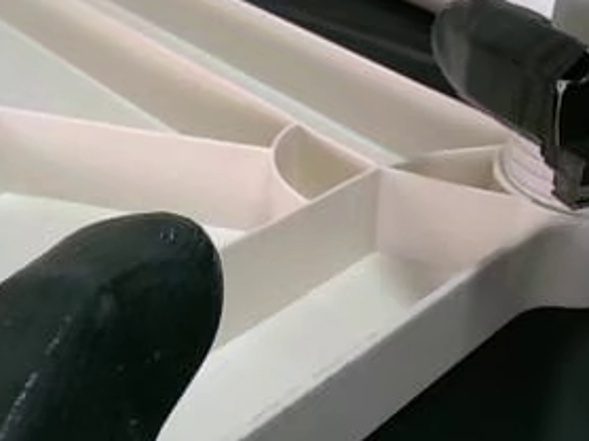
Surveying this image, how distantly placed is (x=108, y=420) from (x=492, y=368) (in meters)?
0.148

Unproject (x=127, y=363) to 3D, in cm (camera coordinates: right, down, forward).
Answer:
(-1.5, 1.3, 7.8)

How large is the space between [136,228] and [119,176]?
0.548 feet

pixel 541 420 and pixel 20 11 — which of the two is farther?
pixel 20 11

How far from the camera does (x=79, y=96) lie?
304 millimetres

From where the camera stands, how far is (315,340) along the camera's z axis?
8.20 inches

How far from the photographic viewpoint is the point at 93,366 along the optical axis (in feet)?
0.238

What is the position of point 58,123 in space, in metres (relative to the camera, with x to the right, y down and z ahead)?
(-0.065, -0.027, 0.246)

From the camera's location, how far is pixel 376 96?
0.274m

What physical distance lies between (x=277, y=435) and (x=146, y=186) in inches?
4.24

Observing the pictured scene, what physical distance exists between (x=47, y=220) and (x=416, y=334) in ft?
0.367

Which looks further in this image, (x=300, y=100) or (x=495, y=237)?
(x=300, y=100)

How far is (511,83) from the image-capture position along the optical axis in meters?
0.189

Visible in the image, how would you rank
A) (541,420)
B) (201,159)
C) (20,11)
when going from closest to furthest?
(541,420) < (201,159) < (20,11)

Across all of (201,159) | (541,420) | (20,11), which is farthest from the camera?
(20,11)

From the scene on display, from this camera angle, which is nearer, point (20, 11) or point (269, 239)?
point (269, 239)

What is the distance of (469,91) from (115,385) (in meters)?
0.150

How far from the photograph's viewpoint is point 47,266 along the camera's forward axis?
0.081m

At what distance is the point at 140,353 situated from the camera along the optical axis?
80 mm

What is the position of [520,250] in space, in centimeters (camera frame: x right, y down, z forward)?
(5.5, 0.7, 20.5)

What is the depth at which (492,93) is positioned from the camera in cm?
19.7

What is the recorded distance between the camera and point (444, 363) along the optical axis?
203 mm
